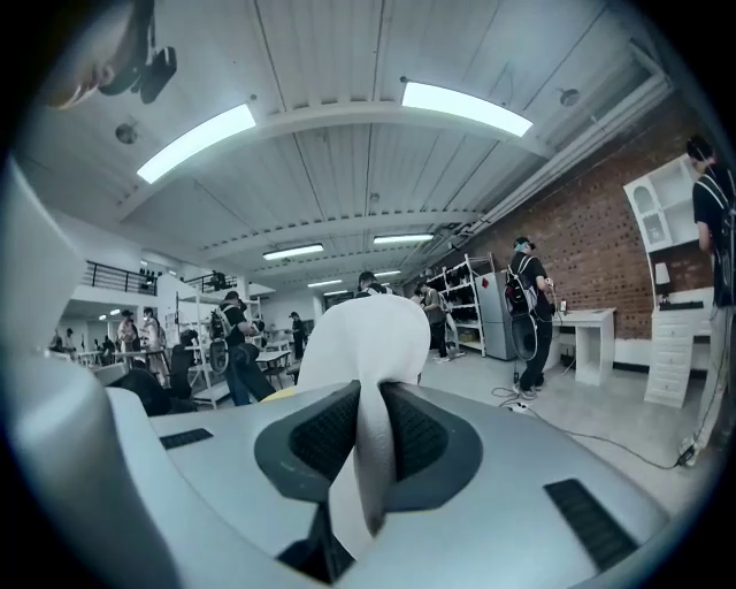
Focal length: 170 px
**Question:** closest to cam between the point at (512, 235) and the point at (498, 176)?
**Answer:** the point at (498, 176)

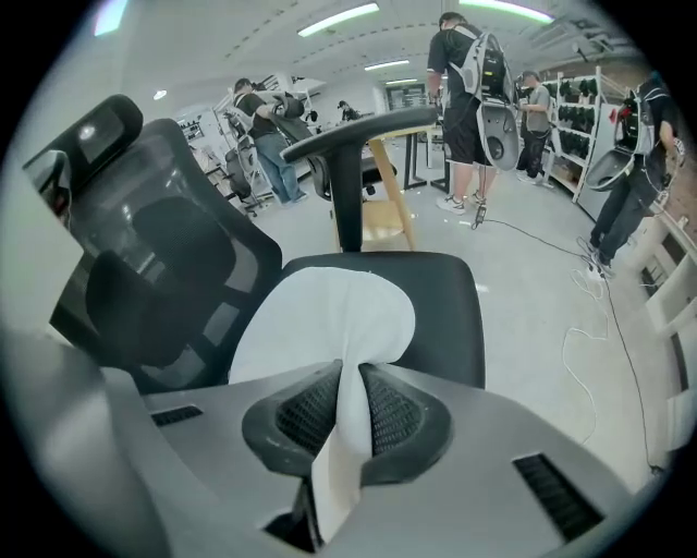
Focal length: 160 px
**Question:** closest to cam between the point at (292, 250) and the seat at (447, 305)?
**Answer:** the seat at (447, 305)

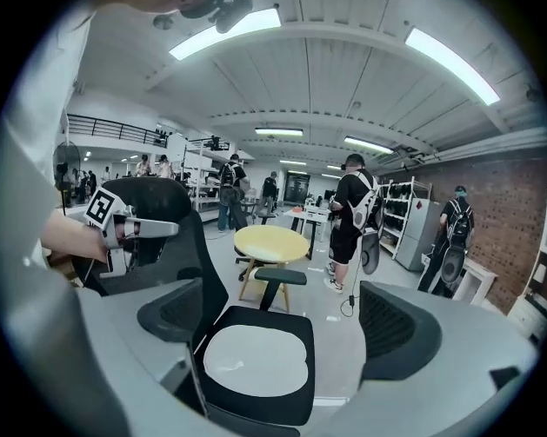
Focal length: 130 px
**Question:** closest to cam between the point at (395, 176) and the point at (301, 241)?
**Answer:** the point at (301, 241)

